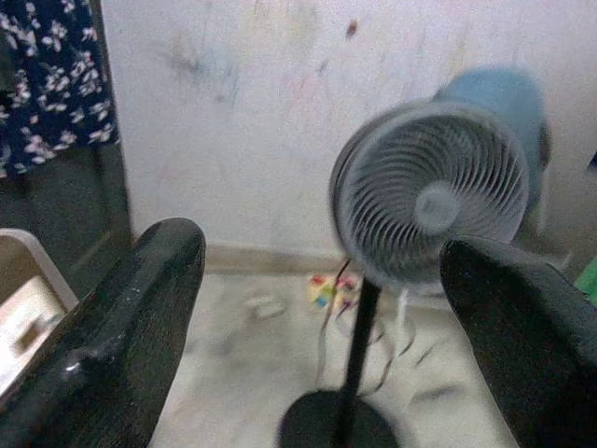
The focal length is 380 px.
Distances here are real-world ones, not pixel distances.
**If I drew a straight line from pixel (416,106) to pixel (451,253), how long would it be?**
around 406 millimetres

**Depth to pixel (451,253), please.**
around 101 millimetres

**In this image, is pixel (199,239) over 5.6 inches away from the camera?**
nope

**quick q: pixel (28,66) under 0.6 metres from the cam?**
nope

